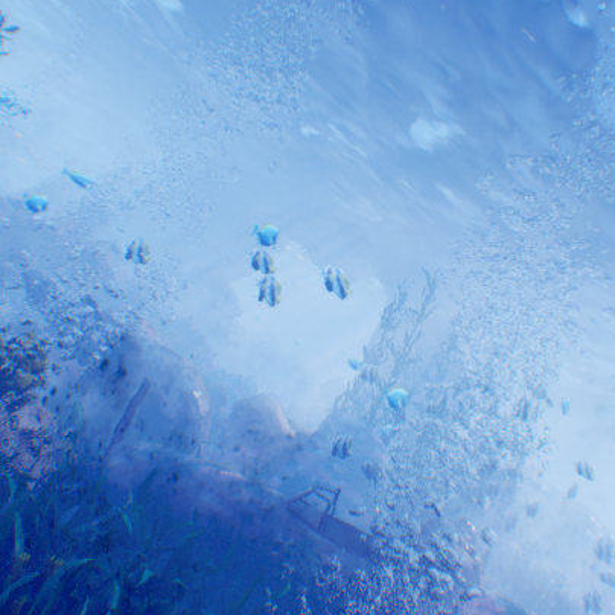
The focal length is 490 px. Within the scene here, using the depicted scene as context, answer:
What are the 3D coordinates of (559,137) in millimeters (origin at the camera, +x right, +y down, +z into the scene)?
(7613, -5132, 13412)

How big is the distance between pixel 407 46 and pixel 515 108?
375 centimetres

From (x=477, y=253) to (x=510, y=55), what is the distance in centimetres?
1480

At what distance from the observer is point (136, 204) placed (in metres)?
34.9

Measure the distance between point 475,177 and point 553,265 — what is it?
6716 millimetres

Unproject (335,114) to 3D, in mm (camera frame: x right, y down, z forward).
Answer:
(1243, -8295, 20010)

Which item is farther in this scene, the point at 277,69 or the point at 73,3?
the point at 73,3

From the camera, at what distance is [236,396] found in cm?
2352

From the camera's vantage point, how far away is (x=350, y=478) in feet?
38.2

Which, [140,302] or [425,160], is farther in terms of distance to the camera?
[140,302]

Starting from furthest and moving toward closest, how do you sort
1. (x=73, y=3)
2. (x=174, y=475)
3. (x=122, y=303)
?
(x=73, y=3) → (x=122, y=303) → (x=174, y=475)

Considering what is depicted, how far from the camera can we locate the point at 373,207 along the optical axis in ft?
91.2

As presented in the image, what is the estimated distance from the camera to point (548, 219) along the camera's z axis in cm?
1808

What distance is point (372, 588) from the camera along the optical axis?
6827 mm

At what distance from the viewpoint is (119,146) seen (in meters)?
54.1

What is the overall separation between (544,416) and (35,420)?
6964cm

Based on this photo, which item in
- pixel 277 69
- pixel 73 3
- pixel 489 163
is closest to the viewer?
pixel 489 163

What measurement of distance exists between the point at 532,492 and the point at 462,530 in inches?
906

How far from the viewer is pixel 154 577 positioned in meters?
5.46

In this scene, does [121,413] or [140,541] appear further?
[121,413]

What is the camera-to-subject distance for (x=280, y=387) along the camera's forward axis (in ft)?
134

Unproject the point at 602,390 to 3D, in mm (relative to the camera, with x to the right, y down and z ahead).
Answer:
(23331, 6460, 36935)

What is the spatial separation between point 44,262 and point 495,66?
16433 millimetres
